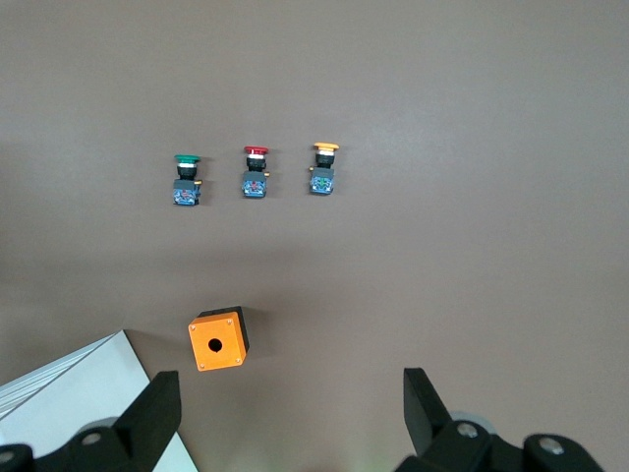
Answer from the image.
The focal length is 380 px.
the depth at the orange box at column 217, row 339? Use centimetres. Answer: around 58.9 cm
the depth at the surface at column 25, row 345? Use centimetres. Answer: around 66.1 cm
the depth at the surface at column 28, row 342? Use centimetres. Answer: around 66.1 cm
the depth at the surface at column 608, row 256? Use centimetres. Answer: around 62.5 cm
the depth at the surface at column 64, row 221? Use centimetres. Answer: around 63.2 cm
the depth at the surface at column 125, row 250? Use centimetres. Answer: around 63.8 cm
